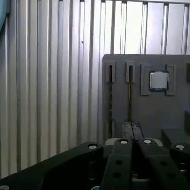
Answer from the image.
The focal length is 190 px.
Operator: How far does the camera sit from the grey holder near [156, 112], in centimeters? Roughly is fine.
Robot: Somewhere near 37 centimeters.
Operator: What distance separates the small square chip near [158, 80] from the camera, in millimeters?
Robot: 353 millimeters, roughly.
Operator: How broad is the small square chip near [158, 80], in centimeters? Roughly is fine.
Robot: My estimate is 3 centimeters.
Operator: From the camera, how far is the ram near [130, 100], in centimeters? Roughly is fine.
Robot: Its depth is about 36 centimeters.
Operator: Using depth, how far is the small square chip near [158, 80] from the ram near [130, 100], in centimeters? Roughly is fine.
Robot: Looks like 6 centimeters.
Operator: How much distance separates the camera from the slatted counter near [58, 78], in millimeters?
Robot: Somewhere near 370 millimeters.
